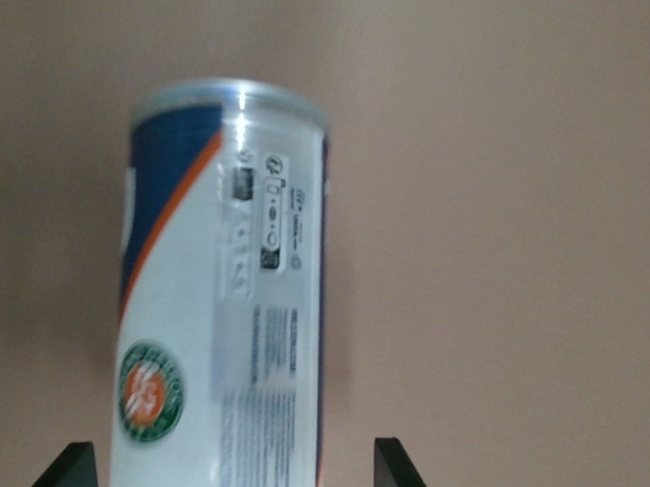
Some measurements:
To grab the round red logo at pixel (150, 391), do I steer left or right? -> Left.
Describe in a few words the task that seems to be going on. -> Picking up a can.
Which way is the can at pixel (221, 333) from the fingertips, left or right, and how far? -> Left: 0.2 centimetres.
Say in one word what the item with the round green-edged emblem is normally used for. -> Drinking
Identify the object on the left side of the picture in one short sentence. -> It is a drink can.
